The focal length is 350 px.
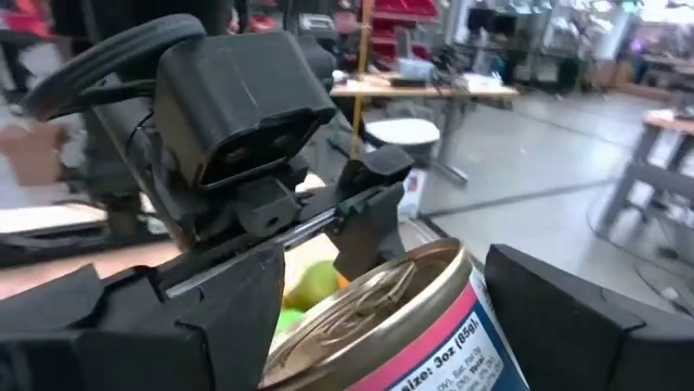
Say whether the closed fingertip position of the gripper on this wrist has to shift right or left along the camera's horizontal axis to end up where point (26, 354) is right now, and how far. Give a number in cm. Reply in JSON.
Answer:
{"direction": "left", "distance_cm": 4.3}

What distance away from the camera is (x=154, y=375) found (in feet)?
0.153

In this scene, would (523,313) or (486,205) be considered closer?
(523,313)

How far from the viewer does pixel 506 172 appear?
2.213 meters

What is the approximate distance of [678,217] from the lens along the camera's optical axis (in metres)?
2.075

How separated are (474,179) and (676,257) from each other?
1064 mm

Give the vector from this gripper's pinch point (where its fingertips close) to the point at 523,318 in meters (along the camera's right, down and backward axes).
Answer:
(0.031, 0.010, 0.024)

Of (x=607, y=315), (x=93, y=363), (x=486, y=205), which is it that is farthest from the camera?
(x=486, y=205)

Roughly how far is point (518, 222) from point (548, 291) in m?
1.963

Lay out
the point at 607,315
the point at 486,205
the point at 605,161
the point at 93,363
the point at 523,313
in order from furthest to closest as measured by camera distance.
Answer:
the point at 605,161 → the point at 486,205 → the point at 523,313 → the point at 607,315 → the point at 93,363

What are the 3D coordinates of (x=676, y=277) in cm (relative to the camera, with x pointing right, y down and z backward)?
(156.6, 37.5, -167.3)

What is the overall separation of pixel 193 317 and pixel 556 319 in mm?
72

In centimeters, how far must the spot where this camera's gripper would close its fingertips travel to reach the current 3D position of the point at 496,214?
191.6

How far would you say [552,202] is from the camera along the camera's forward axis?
2.030 metres

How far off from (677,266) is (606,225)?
0.343m

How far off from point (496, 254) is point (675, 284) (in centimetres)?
218.0

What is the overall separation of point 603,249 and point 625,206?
1.764 ft

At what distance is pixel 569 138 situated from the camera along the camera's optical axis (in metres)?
2.741

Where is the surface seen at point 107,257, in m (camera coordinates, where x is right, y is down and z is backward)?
(-0.221, 0.054, -0.318)

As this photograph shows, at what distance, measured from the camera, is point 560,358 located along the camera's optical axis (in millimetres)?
73

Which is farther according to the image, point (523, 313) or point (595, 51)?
point (595, 51)

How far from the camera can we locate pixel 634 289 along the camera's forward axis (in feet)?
5.184

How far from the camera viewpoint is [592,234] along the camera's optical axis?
1.853 metres

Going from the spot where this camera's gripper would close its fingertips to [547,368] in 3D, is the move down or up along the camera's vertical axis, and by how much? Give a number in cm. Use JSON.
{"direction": "down", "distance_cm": 1.9}

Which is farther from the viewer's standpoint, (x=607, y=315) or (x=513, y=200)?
(x=513, y=200)

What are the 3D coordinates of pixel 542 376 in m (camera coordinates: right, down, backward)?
(0.043, 0.040, -0.078)

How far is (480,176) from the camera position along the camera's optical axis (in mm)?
2133
